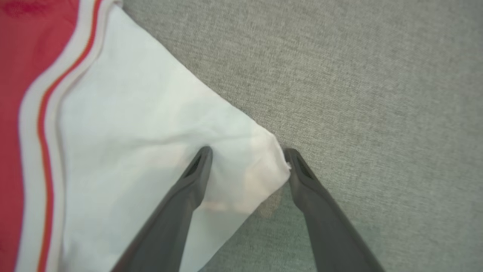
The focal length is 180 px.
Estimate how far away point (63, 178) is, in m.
0.091
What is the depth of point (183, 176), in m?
0.082
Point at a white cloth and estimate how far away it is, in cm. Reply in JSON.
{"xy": [143, 113], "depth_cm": 9.0}
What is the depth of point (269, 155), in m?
0.094
